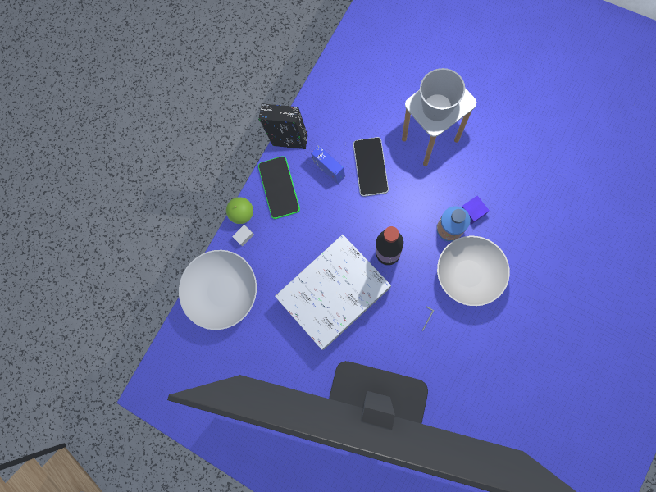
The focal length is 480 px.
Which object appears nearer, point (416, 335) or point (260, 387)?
point (260, 387)

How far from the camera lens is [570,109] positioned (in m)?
1.22

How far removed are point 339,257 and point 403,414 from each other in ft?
1.28

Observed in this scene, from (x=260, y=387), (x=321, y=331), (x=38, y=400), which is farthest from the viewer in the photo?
(x=38, y=400)

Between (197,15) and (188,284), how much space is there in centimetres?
142.4

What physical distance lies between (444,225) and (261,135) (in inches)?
42.82

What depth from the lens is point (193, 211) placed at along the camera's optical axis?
192.1 cm

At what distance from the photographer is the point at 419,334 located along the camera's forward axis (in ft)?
3.77

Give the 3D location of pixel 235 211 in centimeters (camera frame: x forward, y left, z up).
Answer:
(118.4, 22.6, 8.6)

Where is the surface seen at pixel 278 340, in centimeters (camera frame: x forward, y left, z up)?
(117.7, 12.1, -23.1)

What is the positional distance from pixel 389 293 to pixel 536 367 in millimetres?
374

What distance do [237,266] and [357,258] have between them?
30.4cm

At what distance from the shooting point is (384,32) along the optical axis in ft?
4.28

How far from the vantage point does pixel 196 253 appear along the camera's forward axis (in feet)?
6.19

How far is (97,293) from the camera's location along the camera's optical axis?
189.4cm

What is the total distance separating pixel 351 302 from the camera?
1.12m

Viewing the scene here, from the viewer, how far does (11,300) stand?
1.92 meters

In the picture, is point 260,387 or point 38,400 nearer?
point 260,387

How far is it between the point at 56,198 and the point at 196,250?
0.65m

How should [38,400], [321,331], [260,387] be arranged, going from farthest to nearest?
[38,400], [321,331], [260,387]

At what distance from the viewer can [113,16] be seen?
2.13 metres

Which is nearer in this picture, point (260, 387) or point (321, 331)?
point (260, 387)

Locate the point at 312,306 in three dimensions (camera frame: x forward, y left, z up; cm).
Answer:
(112.4, 3.5, -14.0)
